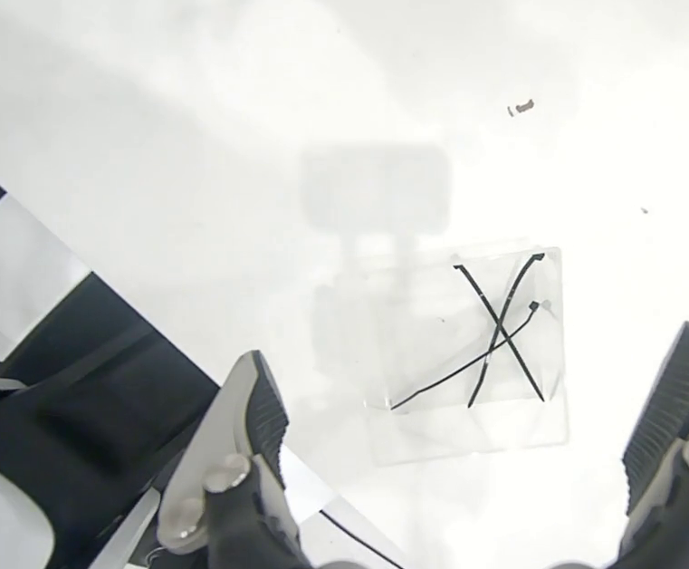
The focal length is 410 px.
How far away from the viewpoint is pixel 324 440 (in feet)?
0.736

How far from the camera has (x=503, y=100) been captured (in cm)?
17.5

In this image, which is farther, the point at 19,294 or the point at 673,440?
the point at 19,294

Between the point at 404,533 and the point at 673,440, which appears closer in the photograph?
the point at 673,440

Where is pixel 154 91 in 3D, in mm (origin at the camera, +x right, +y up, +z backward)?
(-75, 80, -212)

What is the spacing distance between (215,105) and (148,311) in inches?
4.03

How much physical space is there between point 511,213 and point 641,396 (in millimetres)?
124

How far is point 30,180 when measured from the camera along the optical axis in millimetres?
233

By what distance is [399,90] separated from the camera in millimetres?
186

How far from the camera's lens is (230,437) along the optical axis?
0.321 ft

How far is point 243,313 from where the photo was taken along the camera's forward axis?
22.2 cm

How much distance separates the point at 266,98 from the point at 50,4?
0.292ft

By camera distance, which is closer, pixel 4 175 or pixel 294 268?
pixel 294 268

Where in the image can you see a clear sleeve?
(473, 435)

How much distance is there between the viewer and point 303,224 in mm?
207

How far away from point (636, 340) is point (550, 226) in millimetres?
78

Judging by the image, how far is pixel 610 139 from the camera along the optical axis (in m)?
0.166

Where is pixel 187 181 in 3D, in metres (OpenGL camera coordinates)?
(-0.065, 0.045, -0.216)
